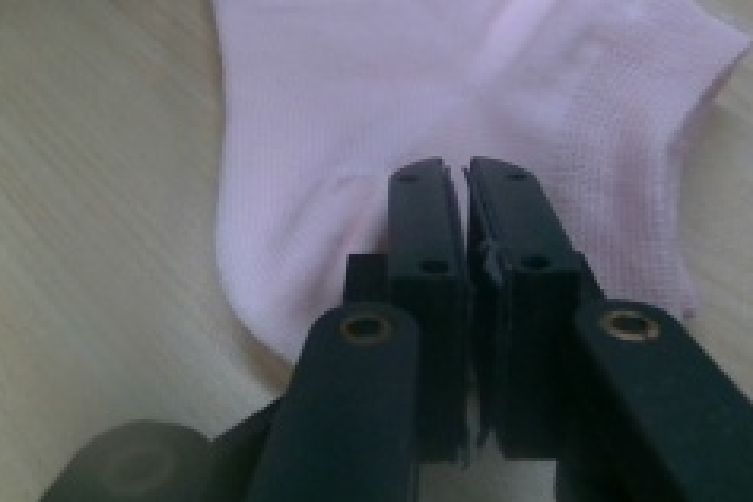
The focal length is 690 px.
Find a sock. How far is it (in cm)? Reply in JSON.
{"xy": [433, 36], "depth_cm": 12.6}
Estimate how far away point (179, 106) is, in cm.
13.4
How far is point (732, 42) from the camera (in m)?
0.110
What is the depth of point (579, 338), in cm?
6.5
